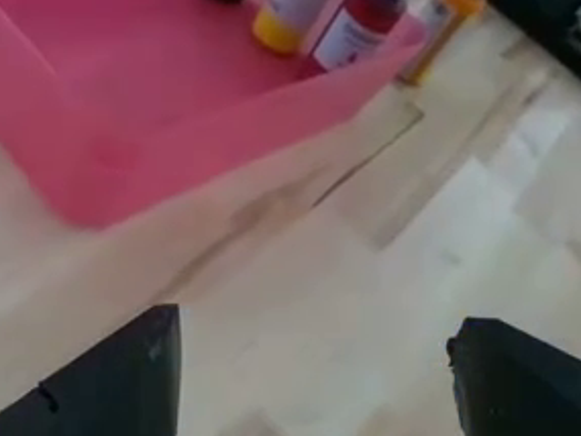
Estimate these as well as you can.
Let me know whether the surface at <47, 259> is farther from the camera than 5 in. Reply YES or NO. YES
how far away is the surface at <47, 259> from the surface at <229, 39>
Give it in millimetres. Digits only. 216
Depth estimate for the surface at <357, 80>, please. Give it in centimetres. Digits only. 36.5
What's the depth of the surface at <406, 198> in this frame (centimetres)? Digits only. 40.4
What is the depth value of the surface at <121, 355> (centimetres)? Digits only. 8.3
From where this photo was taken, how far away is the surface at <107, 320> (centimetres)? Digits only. 25.5
